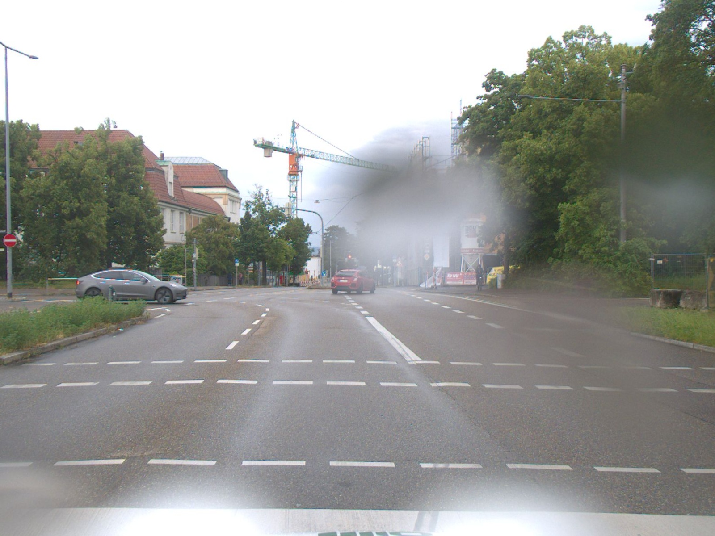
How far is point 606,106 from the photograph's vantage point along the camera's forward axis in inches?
1642

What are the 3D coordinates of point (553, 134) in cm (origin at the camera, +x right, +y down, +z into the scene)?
(1100, -716, 4084)

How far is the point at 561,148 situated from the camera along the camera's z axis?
131ft

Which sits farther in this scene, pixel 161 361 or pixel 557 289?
pixel 557 289

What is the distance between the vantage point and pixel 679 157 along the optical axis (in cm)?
1998

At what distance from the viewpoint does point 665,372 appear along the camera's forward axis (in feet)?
37.1

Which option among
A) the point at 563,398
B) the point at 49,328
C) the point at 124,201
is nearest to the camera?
the point at 563,398

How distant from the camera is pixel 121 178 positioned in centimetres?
6015

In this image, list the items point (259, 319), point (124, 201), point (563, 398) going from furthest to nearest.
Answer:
point (124, 201) > point (259, 319) > point (563, 398)

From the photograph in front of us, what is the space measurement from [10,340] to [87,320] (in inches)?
162

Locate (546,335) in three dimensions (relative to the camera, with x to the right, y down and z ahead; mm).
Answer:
(4477, 1528, 17267)

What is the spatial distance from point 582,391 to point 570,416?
1769 millimetres

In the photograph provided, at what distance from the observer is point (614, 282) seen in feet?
117

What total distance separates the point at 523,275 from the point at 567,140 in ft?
37.6

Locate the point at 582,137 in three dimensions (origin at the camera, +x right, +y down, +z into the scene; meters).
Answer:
(12.00, -6.64, 38.80)

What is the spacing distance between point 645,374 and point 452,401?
4.23 m

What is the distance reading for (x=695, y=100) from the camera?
20.4 metres

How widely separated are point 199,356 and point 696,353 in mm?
9374

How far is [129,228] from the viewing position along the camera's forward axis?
59658 millimetres

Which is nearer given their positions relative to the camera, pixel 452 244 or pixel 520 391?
pixel 520 391

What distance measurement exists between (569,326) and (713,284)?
31.3 ft

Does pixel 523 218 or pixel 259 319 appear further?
pixel 523 218

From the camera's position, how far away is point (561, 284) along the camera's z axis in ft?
131
